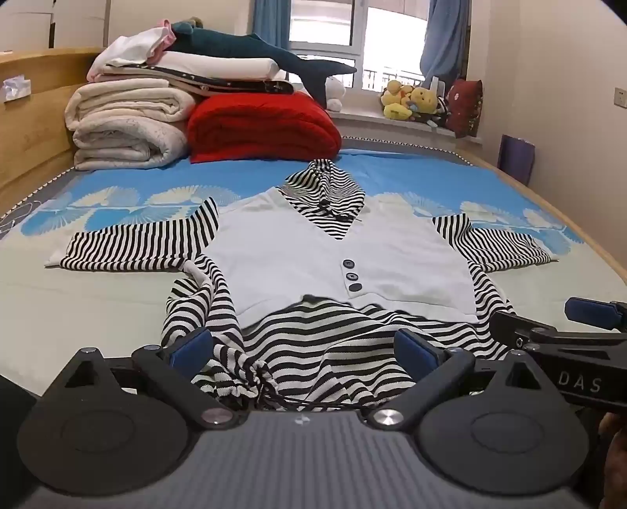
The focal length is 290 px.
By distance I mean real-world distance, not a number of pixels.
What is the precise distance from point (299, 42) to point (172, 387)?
254.9cm

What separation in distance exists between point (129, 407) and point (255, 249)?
459 millimetres

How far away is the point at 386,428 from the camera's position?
56mm

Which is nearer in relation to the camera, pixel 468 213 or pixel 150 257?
pixel 150 257

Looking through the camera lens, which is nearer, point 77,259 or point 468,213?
point 77,259

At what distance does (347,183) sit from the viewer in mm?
784

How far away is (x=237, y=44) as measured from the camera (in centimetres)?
95.8

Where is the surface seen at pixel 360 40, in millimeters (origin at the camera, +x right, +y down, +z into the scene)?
(438, -1812, 1856)

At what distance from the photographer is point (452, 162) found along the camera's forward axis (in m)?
1.272

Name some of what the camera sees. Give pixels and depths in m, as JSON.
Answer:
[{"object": "bed", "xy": [98, 297], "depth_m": 0.375}]

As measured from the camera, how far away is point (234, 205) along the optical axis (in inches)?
25.65

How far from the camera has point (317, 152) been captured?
105.2 cm

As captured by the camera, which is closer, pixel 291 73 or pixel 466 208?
pixel 466 208

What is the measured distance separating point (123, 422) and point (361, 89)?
258.9cm

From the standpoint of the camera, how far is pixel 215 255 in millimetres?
486

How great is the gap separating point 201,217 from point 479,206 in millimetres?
797

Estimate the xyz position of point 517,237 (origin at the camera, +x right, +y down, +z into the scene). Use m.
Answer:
(0.560, -0.065, 0.628)

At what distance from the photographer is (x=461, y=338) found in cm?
34.1
